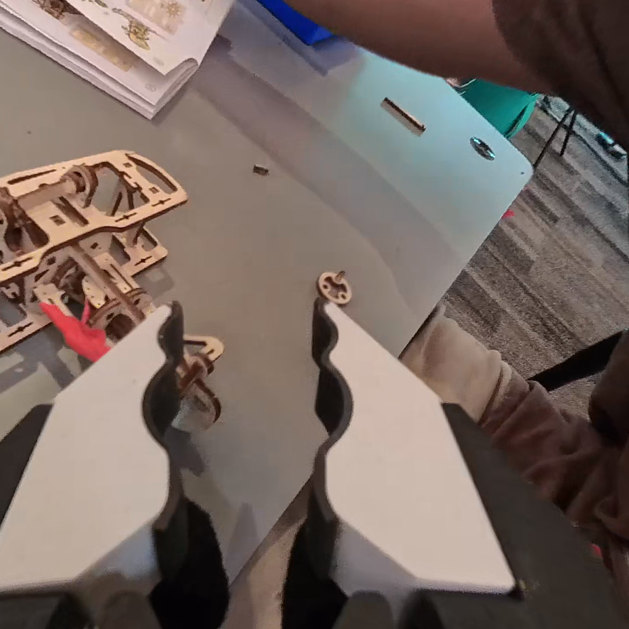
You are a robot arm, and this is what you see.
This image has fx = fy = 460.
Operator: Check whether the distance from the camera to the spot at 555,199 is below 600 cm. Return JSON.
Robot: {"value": true}
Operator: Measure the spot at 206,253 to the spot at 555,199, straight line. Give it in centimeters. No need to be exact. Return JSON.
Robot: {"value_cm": 260}
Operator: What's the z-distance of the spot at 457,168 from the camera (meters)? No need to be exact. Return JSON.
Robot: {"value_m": 0.51}
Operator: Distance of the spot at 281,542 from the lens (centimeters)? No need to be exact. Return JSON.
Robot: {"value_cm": 21}
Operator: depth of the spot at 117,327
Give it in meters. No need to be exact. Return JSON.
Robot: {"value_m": 0.18}
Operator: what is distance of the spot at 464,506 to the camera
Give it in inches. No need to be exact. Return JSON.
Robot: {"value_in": 3}
